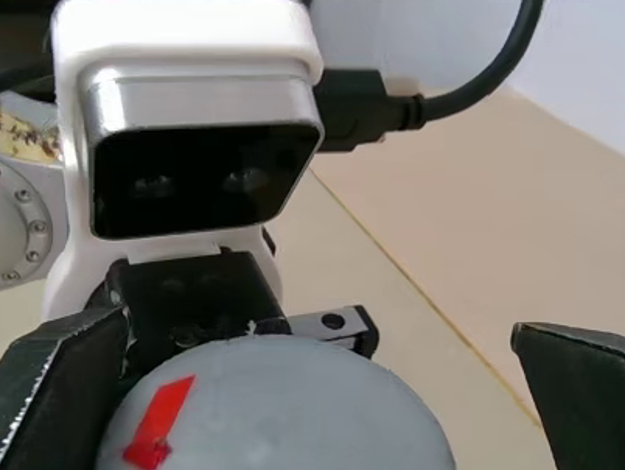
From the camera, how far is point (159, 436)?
8.0 cm
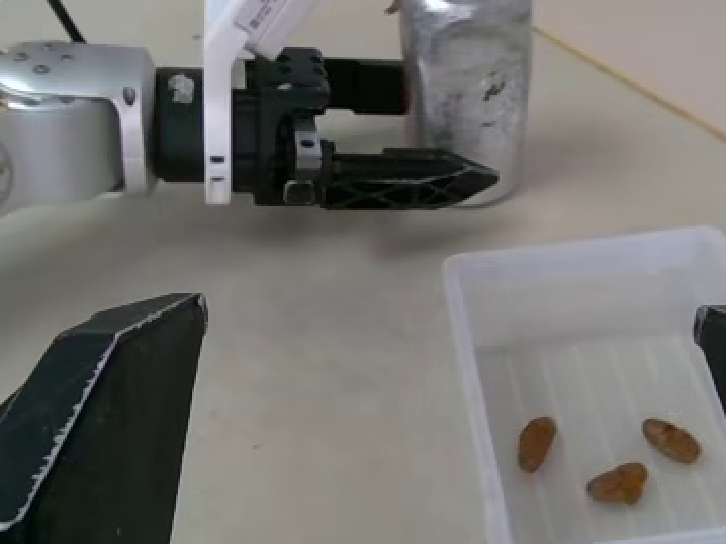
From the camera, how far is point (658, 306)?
29.8 cm
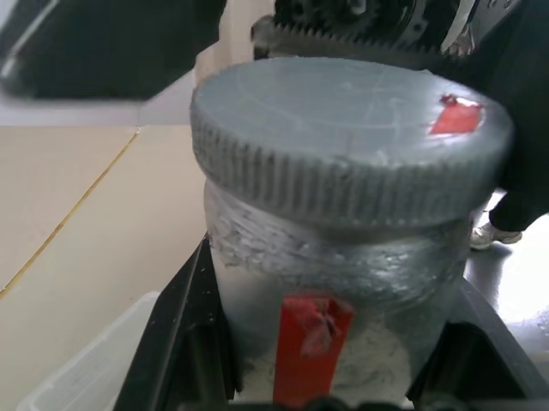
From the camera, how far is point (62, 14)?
6.1 cm
